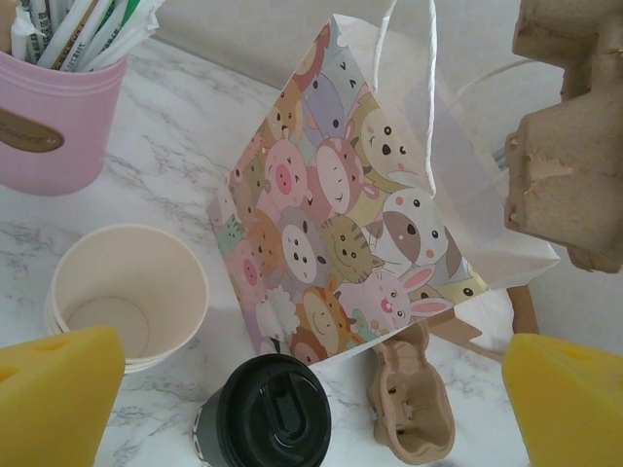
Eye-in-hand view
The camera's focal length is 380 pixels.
**Seen from the wrist camera, is moving the bag near <370, 224> toward the coffee near <265, 413> a move to the right or to the left?**
left

**Spatially speaking, is the gripper on the right-hand side of the lidless cream cup near <128, 297>?**
yes

**Which way in the image, up or down, should the robot move the lidless cream cup near <128, 297> to put it at the coffee near <265, 413>?**
down

**Direction in the image for moving the bag near <370, 224> to the coffee near <265, 413>? Answer up or down.**
down

